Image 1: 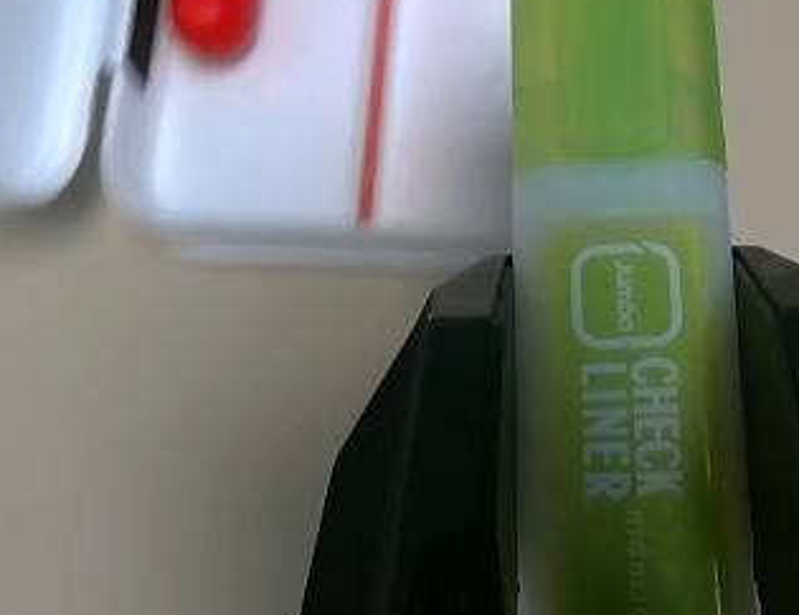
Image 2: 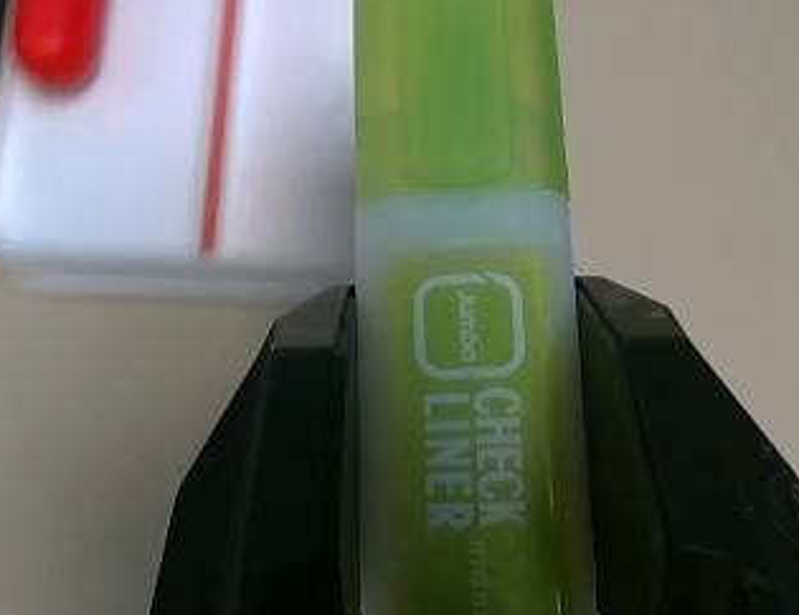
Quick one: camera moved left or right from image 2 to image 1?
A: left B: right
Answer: A: left
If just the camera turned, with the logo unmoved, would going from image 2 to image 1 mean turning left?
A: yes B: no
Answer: A: yes
